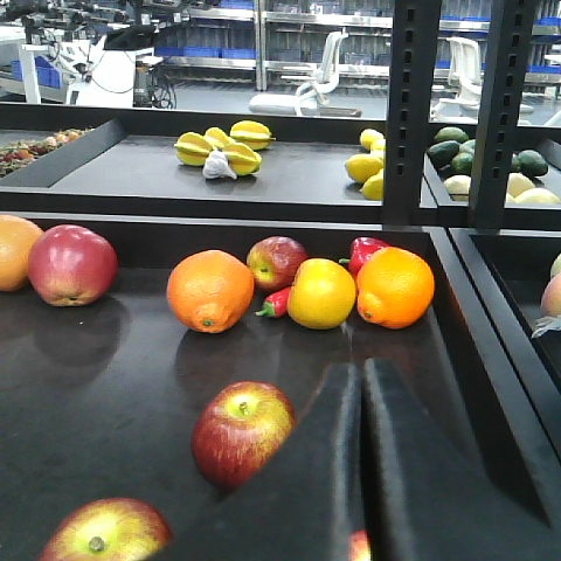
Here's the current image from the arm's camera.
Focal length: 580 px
<question>Edge to edge, how wide is the yellow fruit @ x=323, y=289?</question>
<answer>~2.9 inches</answer>
<question>Compute the norm of the vector from the red apple @ x=118, y=528 to the yellow fruit @ x=323, y=289.</question>
<answer>~13.9 inches</answer>
<question>Does the yellow fruit @ x=323, y=289 or the red apple @ x=118, y=528 sit farther from the camera?</question>
<answer>the yellow fruit</answer>
